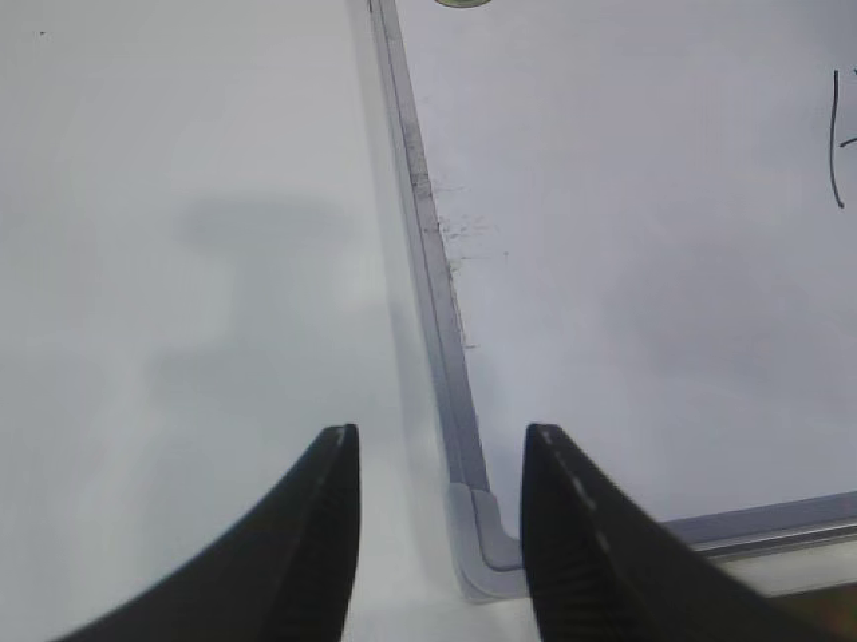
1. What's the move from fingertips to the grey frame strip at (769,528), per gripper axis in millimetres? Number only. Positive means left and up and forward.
-140, -115, 128
